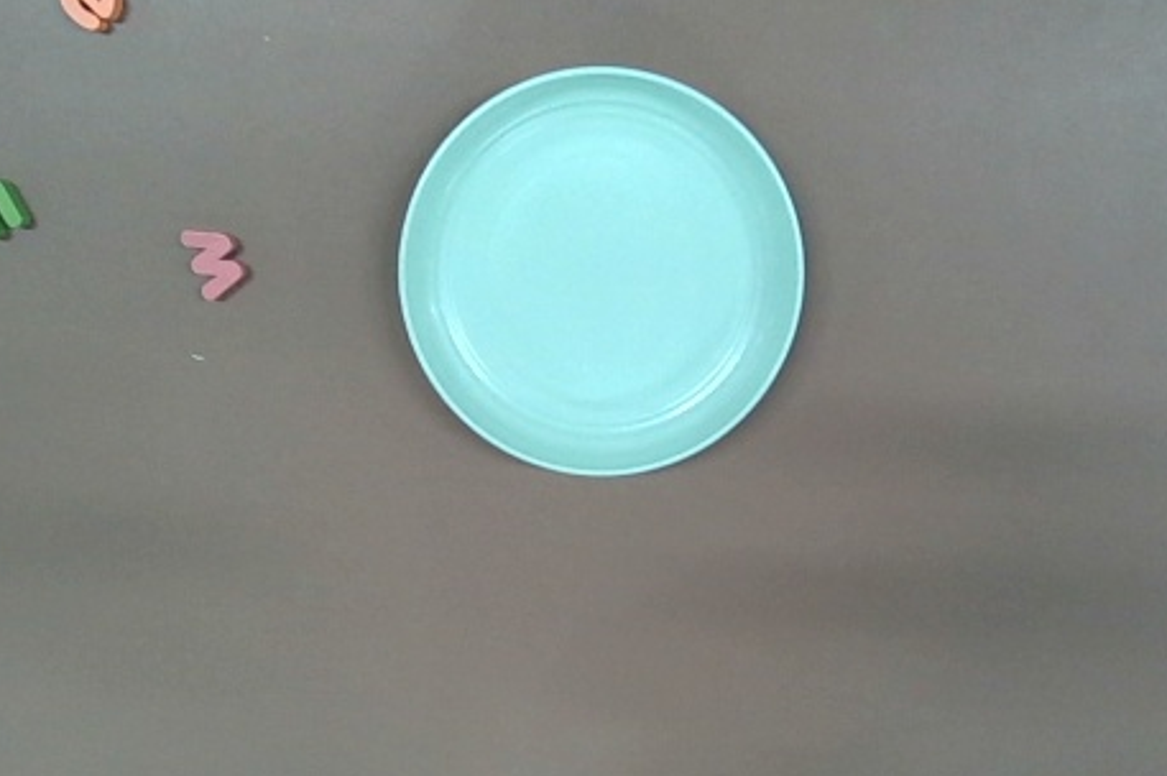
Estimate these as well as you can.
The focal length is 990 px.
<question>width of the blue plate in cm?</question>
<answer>19.7 cm</answer>
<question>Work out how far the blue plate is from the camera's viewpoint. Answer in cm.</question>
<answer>50.1 cm</answer>
